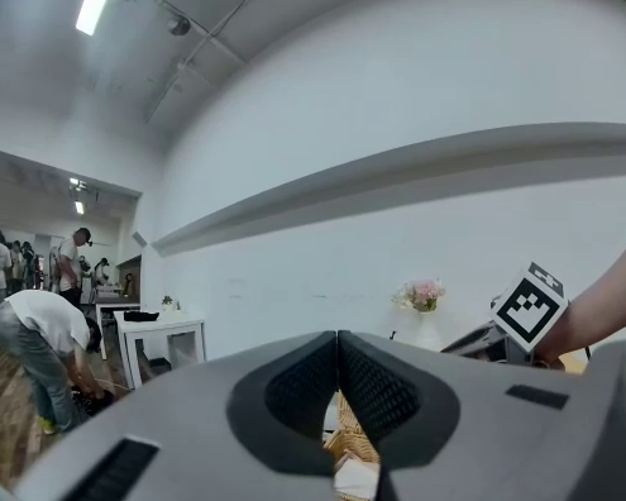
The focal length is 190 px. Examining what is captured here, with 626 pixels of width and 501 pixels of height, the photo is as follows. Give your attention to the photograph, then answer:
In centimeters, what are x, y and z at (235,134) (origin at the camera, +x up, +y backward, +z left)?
(75.6, -110.4, 52.4)

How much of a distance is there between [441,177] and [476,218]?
0.198 m

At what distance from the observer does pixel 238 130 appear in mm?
1097

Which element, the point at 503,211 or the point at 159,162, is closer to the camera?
the point at 503,211

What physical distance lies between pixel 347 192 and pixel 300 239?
0.315 meters

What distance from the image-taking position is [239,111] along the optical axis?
1143mm

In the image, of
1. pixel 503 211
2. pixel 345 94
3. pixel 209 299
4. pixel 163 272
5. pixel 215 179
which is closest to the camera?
pixel 503 211

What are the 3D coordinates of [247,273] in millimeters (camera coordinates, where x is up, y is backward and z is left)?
(-141, -1117, 391)

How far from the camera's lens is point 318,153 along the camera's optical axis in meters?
0.715

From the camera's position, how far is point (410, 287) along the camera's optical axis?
517 mm

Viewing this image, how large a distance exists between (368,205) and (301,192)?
0.336 m

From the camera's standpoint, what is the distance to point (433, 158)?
0.582 m

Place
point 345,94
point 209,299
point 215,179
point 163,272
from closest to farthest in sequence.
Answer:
point 345,94
point 215,179
point 209,299
point 163,272

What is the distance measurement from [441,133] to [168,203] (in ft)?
7.342

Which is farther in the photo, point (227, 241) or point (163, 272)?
point (163, 272)

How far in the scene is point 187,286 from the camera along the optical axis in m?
1.565

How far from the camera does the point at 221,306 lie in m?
1.240

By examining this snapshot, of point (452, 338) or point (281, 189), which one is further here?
point (281, 189)

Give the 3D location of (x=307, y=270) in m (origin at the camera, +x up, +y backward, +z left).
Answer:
(-0.091, -0.885, 0.024)

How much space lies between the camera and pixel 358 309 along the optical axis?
740 mm

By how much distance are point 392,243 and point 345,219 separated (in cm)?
22.6

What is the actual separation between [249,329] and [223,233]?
0.678 meters

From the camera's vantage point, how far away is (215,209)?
1.096 meters
